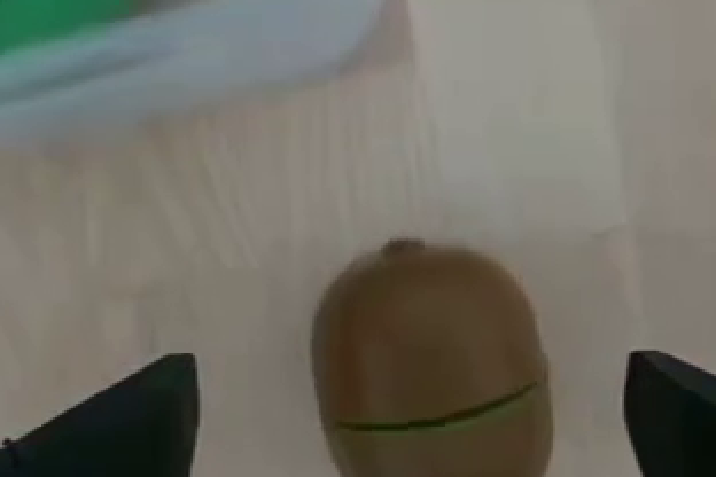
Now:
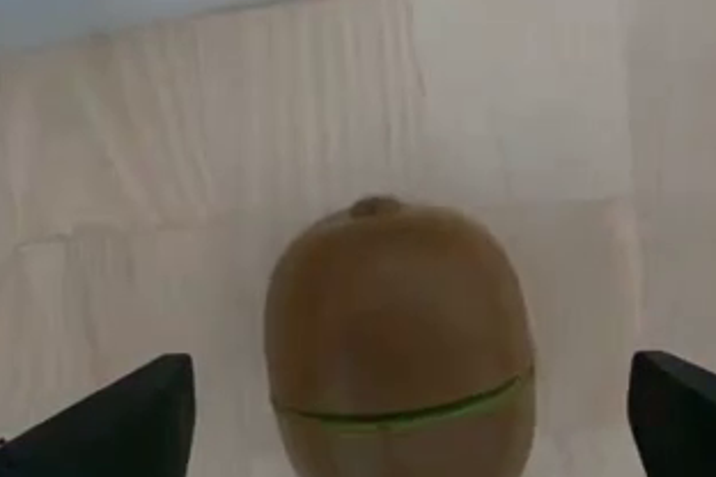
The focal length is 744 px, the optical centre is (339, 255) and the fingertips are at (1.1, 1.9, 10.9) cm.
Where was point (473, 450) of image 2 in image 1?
[496, 451]
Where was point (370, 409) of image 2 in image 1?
[404, 418]
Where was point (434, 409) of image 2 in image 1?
[459, 415]
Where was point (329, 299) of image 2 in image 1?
[365, 327]
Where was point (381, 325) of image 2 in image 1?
[412, 343]
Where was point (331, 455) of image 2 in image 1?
[373, 462]
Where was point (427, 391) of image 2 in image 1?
[453, 399]
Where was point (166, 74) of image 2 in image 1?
[218, 147]
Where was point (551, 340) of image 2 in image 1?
[563, 354]
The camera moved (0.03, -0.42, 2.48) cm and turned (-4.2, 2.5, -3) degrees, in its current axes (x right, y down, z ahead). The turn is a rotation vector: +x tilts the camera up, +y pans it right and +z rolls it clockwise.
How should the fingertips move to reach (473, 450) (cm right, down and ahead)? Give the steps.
Match in image 1: (496, 451)
Lens distortion: small
Without the rotation = (496, 451) rotated by (4.2, -2.5, 3) degrees = (451, 399)
Disparity in y = 399 - 450 = -51 px
Pixels from centre = 399 - 255 = 144 px
Depth = (focal length * move down - pixels from centre * move ahead) / disparity = (744 * (-0.42) - 144 * 2.48) / (-51) = (-312.48 - 357.12) / (-51) = -669.6 / (-51) = 13.1 cm
Right of the camera = (x - centre x) * depth / focal length = (473 - 339) * 13.1 / 744 = 2.4 cm
Down from the camera = (y - centre y) * depth / focal length = (450 - 255) * 13.1 / 744 = 3.4 cm
From the fingertips = (right, down, depth) - fingertips = (2.4, 3.4, 13.1) - (1.1, 1.9, 10.9) = (1.3, 1.5, 2.2) cm
Between the fingers? no
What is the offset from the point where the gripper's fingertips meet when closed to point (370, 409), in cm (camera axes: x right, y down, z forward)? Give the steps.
Match in image 1: (404, 418)
Lens distortion: small
Without the rotation = (404, 418) rotated by (4.2, -2.5, 3) degrees = (364, 364)
Disparity in y = 364 - 409 = -45 px
Pixels from centre = 364 - 255 = 109 px
Depth = (focal length * move down - pixels from centre * move ahead) / disparity = (744 * (-0.42) - 109 * 2.48) / (-45) = (-312.48 - 270.32) / (-45) = -582.8 / (-45) = 13.0 cm
Right of the camera = (x - centre x) * depth / focal length = (370 - 339) * 13.0 / 744 = 0.5 cm
Down from the camera = (y - centre y) * depth / focal length = (409 - 255) * 13.0 / 744 = 2.7 cm
From the fingertips = (right, down, depth) - fingertips = (0.5, 2.7, 13.0) - (1.1, 1.9, 10.9) = (-0.6, 0.8, 2.1) cm
Between the fingers? no
